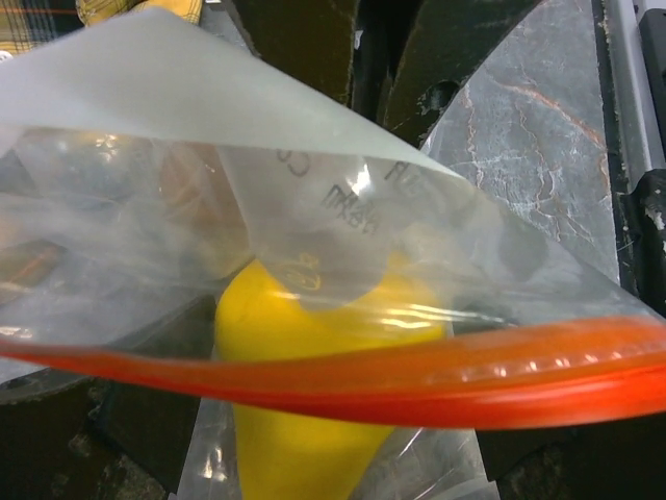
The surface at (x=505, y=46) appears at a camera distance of 30.3 centimetres.
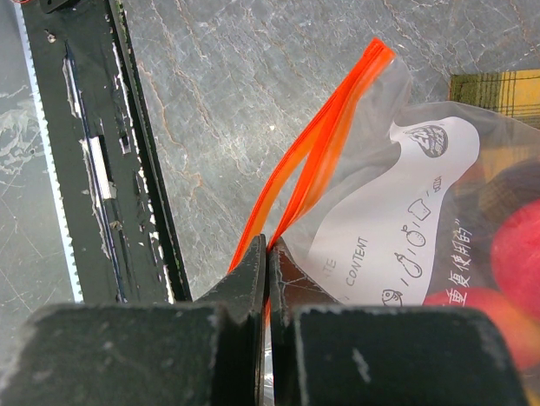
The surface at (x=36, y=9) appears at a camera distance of 39.7 centimetres.
